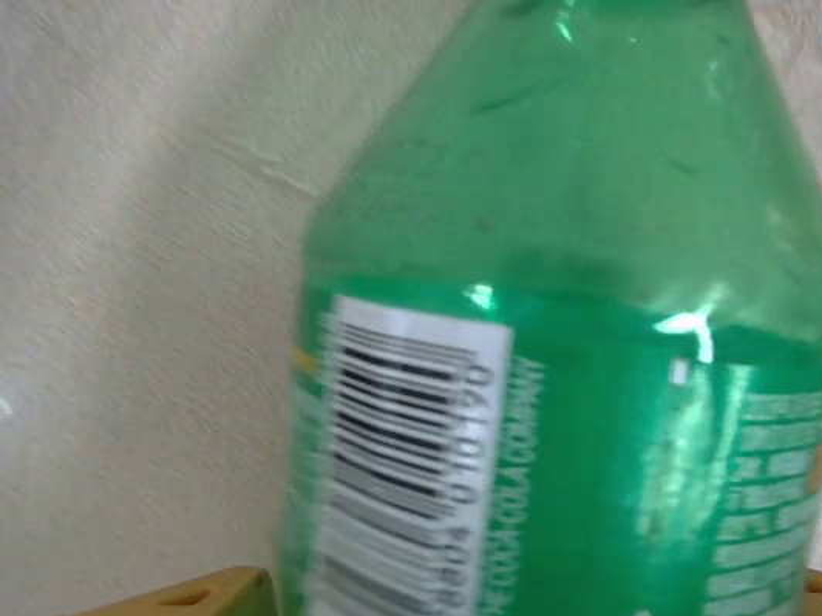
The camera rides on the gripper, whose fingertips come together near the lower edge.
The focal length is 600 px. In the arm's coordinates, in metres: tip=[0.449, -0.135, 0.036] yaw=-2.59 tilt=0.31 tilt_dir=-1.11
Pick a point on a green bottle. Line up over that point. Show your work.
Green bottle: pixel (572, 402)
Where the gripper would land: (490, 542)
Error right in the picture ~ 0.005 m
Error up in the picture ~ 0.037 m
Picture right, in the arm's axes = (cos(yaw), sin(yaw)) = (cos(-2.59), sin(-2.59)) = (-0.852, -0.524)
Picture up, in the arm's axes = (-sin(yaw), cos(yaw)) = (0.524, -0.852)
Move = error right * picture right + error up * picture up = 0.005 * (-0.852, -0.524) + 0.037 * (0.524, -0.852) = (0.015, -0.034) m
Goal = tip + move = (0.449, -0.135) + (0.015, -0.034) = (0.464, -0.169) m
Distance to move = sqrt(0.015**2 + (-0.034)**2) = 0.037 m
Lined up before the move (within 0.02 m)? 0.037 >= 0.02, so no
